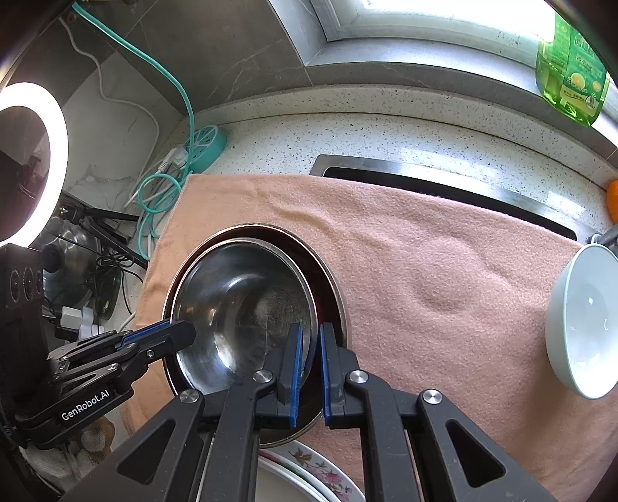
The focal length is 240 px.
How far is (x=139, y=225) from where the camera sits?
407mm

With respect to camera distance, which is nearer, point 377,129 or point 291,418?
point 291,418

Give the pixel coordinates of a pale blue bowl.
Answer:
[583,321]

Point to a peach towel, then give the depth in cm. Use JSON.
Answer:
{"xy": [444, 270], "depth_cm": 16.8}

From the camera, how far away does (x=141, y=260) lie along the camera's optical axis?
0.34 metres

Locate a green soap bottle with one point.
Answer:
[572,73]

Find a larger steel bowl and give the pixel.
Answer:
(328,278)

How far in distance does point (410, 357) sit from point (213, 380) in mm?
148

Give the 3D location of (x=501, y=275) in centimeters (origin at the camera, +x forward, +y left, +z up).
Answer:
(14.9, -15.6, -0.5)

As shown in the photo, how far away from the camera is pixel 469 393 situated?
13.0 cm

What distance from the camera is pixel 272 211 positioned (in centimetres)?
24.6

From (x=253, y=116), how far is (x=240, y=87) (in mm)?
67

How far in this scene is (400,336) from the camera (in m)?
0.17

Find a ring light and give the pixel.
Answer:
[35,162]

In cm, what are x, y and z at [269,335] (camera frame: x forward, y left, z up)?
(16.8, 3.0, -4.9)

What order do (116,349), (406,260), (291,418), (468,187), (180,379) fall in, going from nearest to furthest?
1. (291,418)
2. (116,349)
3. (180,379)
4. (406,260)
5. (468,187)

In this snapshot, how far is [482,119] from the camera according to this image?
8.00 inches

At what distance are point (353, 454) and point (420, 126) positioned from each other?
0.38 metres

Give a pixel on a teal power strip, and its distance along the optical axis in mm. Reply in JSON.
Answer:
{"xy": [205, 149], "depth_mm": 358}

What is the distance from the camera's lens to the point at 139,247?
1.154 feet

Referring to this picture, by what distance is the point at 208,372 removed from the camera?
15.8 cm

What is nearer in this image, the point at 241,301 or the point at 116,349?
the point at 116,349

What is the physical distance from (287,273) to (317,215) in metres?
0.09
